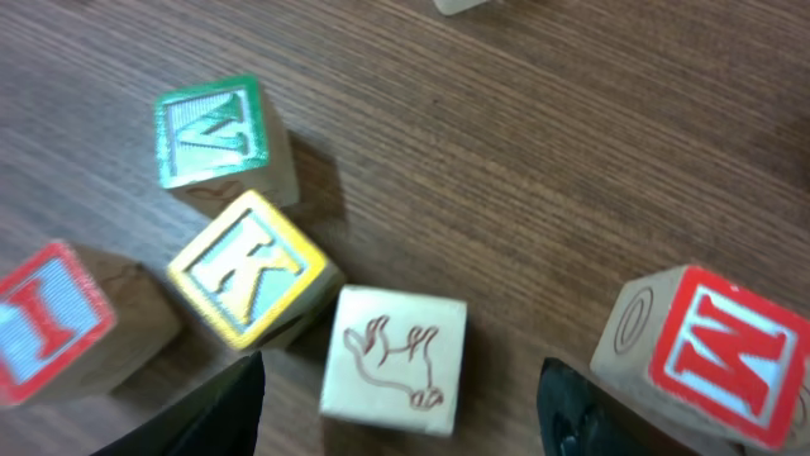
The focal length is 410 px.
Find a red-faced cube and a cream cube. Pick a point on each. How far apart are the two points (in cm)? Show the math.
Red-faced cube: at (89, 321), depth ~ 9.8 cm
Cream cube: at (398, 331), depth ~ 9.4 cm
Gap across the image ~ 7.4 cm
Depth gap = 9.8 - 9.4 = 0.4 cm
Distance = sqrt(gap across the image**2 + depth gap**2) = sqrt(7.4**2 + 0.4**2) = 7.4 cm
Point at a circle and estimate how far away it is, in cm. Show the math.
Location: (637, 312)
Opposite edges: (617, 354), (650, 288)
Apparent span = sqrt((650 - 617)**2 + (354 - 288)**2) = 74 px
Real span ~ 1.9 cm
Distance = focal length * real span / apparent span = 410 * 1.9 / 74 = 10.5 cm
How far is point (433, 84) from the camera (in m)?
0.146
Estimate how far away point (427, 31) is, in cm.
15.3
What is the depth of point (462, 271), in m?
0.127
